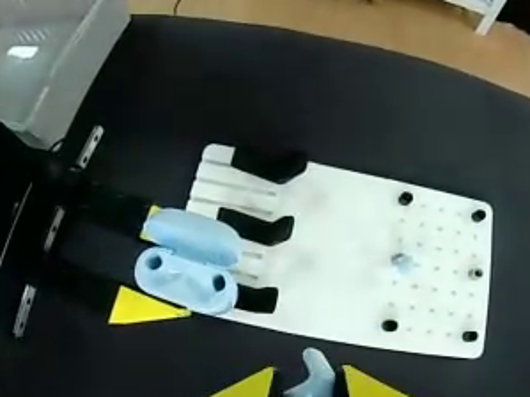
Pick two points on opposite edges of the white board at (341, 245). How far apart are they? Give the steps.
Actual size ≈ 15.8 cm
Edges: (323, 340), (355, 173)
Apparent size = √((355 - 323)² + (340 - 173)²) = 170 px
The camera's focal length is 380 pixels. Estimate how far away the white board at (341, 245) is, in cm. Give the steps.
Depth = focal length · actual size / apparent size = 380 · 15.8 / 170 = 35.3 cm
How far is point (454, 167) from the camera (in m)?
0.377
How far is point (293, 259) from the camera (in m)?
0.327
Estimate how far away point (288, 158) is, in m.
0.319
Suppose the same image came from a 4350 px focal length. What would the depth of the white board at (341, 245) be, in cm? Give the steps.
Depth = focal length · actual size / apparent size = 4350 · 15.8 / 170 = 404.3 cm
